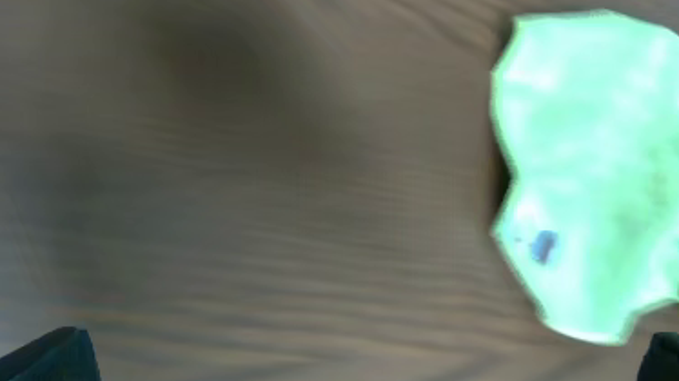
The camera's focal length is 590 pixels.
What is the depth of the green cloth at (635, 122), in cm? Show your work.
Physical size ≈ 20.2 cm
Edge pixels: (634, 20), (639, 312)
Size in the image = √((639 − 634)² + (312 − 20)²) = 292 px
Distance = focal length × physical size ÷ size in the image = 590 × 20.2 ÷ 292 = 40.8 cm
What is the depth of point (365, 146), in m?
0.311
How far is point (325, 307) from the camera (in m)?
0.281
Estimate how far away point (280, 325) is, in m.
0.268
